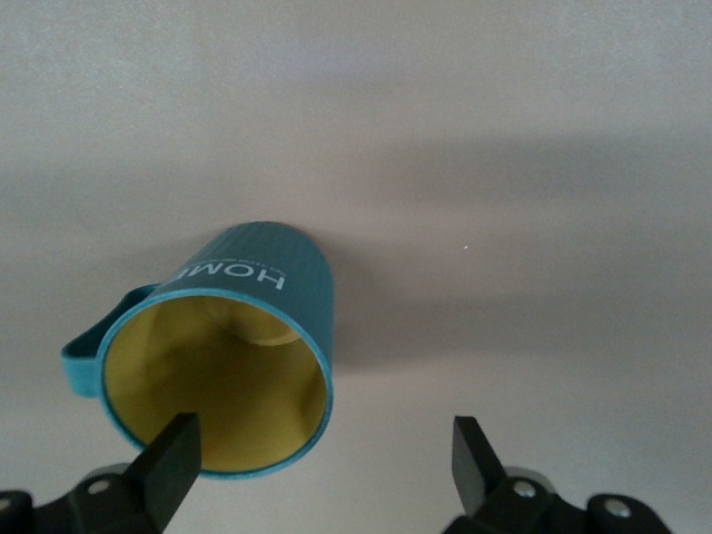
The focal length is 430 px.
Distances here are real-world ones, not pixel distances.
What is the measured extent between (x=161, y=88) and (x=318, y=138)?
0.079 meters

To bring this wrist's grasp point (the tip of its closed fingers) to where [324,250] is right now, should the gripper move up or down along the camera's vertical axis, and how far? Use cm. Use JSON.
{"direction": "up", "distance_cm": 7.0}

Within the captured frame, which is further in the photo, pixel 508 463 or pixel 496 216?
pixel 508 463

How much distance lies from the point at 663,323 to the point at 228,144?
10.52 inches

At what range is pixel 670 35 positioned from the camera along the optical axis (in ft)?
0.650

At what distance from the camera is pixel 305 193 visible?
22.6 cm

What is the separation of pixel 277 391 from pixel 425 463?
13.5cm

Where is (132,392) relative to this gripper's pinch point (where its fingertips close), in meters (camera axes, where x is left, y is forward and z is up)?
(0.080, 0.008, 0.010)

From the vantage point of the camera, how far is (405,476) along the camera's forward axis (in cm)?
29.7

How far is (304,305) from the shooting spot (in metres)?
0.164

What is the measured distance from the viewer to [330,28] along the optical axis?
0.648 ft

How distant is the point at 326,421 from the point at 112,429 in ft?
0.662

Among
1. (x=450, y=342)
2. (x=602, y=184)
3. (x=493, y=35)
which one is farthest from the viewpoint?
(x=450, y=342)

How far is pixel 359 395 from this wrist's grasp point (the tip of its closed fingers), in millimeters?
111

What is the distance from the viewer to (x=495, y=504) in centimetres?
9.8

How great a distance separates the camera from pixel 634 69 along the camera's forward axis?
20.3 cm

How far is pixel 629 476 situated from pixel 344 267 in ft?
0.824

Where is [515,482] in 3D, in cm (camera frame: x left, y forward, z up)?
(-3.9, 10.6, -5.3)

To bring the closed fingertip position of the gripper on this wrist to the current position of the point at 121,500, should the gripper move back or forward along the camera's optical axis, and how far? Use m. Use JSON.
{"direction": "back", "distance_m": 0.062}

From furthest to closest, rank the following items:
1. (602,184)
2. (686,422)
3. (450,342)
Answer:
(686,422)
(450,342)
(602,184)

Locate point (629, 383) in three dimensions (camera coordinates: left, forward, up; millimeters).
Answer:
(-170, 269, -72)

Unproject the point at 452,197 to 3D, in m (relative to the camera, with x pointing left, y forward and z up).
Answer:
(-0.049, 0.226, 0.037)

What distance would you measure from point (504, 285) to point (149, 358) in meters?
0.186

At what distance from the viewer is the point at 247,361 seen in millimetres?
241

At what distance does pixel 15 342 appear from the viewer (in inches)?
10.18

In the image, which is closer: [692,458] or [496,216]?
[496,216]
